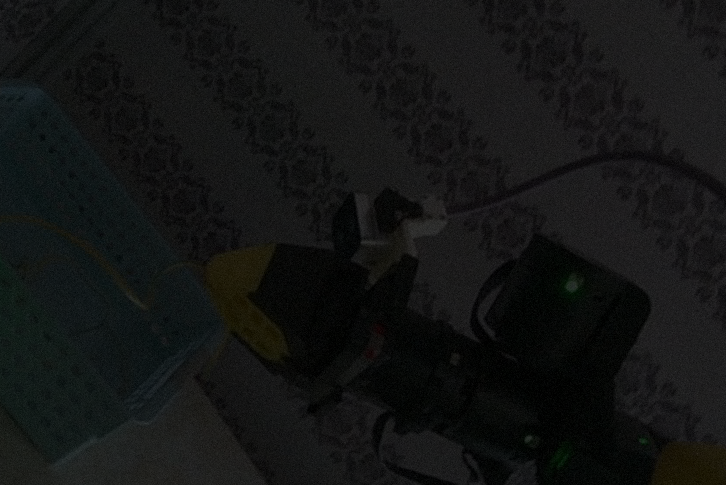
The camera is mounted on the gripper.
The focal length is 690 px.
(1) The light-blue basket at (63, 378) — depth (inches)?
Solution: It's about 18.0 inches away.
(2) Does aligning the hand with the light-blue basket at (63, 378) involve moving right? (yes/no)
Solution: no
